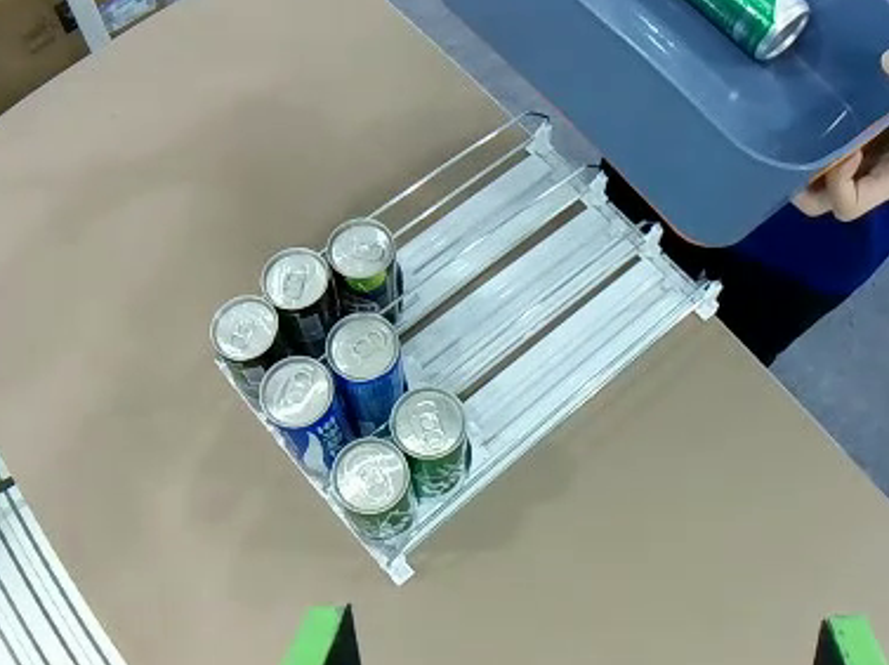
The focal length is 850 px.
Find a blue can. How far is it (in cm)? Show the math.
Pixel: (361, 345)
Opposite edges: (338, 382), (399, 362)
Apparent size = sqrt((399 - 338)^2 + (382 - 362)^2) = 64 px
Physical size ≈ 4.4 cm
Distance = focal length * physical size / apparent size = 850 * 4.4 / 64 = 58.4 cm
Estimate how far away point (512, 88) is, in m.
1.919
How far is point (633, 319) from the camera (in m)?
0.755
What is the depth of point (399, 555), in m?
0.651
